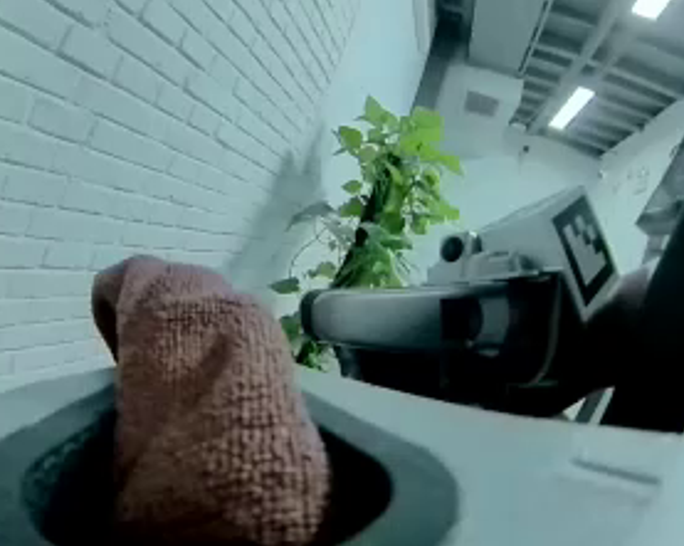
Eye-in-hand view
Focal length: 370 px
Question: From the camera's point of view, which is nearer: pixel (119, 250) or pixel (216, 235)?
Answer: pixel (119, 250)

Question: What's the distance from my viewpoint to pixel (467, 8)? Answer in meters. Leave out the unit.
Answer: 3.060

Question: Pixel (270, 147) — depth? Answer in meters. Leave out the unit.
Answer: 1.171

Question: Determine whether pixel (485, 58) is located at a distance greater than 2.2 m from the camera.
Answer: Yes.

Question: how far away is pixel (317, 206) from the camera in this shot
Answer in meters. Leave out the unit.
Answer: 1.351

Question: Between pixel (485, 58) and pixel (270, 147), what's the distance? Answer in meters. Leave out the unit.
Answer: 3.312

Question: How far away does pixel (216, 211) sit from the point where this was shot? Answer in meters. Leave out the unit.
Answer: 1.037

